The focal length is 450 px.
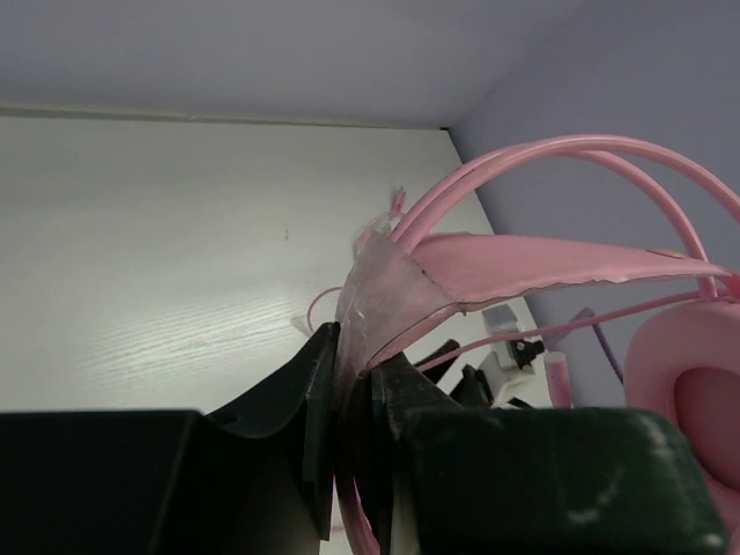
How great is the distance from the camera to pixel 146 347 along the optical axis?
496mm

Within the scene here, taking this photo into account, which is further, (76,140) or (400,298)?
(76,140)

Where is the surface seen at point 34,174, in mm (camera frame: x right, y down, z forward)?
(-379, -123, 499)

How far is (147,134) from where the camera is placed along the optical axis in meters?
0.589

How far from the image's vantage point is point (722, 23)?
1.961 feet

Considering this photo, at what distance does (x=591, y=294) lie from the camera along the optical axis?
2.624 ft

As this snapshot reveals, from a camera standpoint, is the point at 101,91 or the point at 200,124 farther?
the point at 200,124

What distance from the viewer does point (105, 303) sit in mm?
490

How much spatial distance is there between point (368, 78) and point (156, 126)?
323mm

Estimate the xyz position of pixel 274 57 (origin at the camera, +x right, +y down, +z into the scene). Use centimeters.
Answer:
(-13.1, -30.1, 59.6)

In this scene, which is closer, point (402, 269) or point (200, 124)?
point (402, 269)

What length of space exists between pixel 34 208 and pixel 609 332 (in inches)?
33.66

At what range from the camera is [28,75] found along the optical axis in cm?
49.0

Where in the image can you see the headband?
(486, 184)

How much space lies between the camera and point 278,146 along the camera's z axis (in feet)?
2.301

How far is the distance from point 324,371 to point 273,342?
49.5 centimetres

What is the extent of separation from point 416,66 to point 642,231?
0.448 metres

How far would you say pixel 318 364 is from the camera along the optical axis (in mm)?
104
